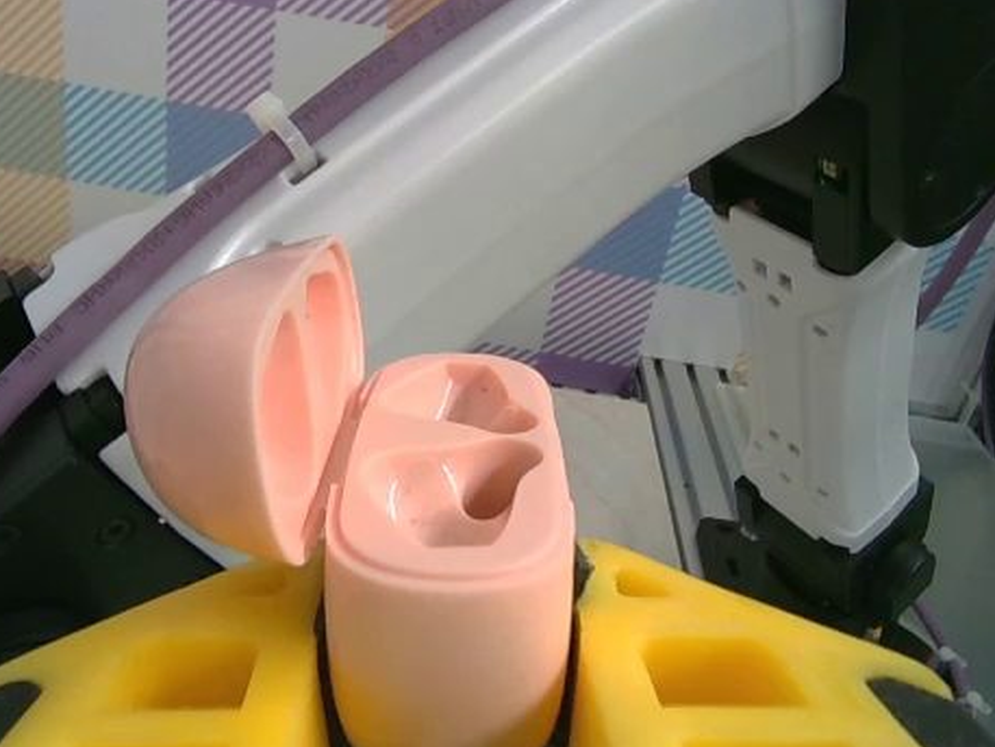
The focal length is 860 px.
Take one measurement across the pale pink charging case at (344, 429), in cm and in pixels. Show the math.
True size ≈ 4.8 cm
Opposite edges: (220, 269), (557, 703)
Size in pixels = sqrt((557 - 220)^2 + (703 - 269)^2) = 549 px
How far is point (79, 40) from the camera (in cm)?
69.9
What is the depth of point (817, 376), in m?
0.313
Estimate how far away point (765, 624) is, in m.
0.071
